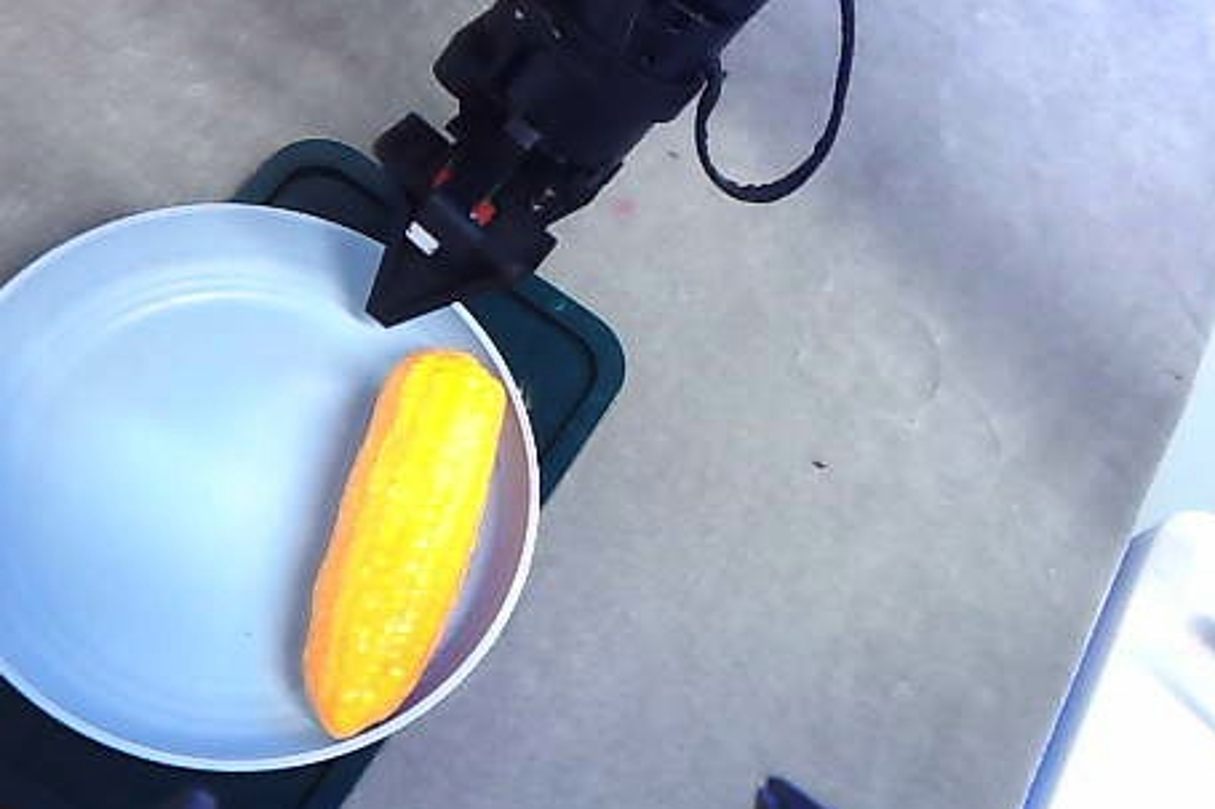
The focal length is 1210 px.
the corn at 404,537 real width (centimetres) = 4.7
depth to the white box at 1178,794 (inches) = 18.6
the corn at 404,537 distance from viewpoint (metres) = 0.398
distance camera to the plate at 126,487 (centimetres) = 42.8
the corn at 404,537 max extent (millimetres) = 139
